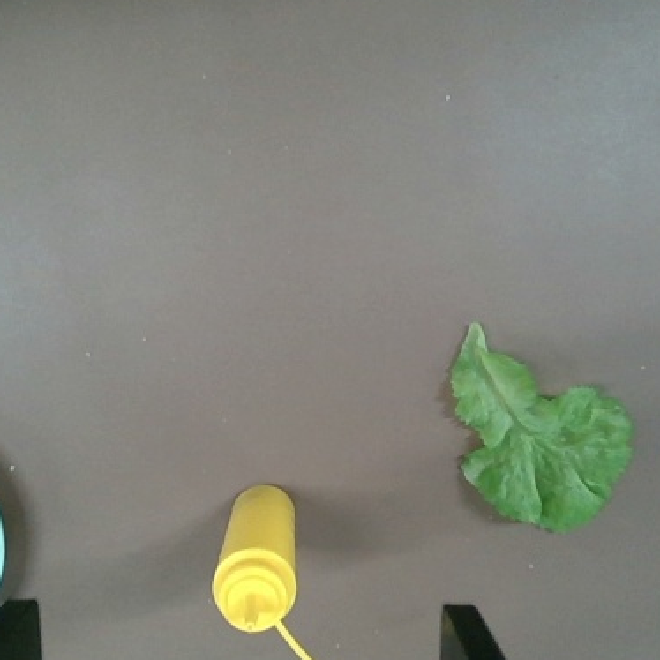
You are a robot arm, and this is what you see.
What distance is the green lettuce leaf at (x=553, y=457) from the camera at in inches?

20.0

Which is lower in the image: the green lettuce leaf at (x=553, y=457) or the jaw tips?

the jaw tips

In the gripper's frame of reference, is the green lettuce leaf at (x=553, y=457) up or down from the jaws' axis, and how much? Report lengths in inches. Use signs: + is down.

1.8

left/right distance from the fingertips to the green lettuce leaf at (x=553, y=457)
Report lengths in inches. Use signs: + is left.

-8.2

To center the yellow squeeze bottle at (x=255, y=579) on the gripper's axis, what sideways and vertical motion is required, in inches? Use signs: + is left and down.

(0.3, 3.0)

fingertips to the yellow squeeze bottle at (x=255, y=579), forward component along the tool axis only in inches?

7.9

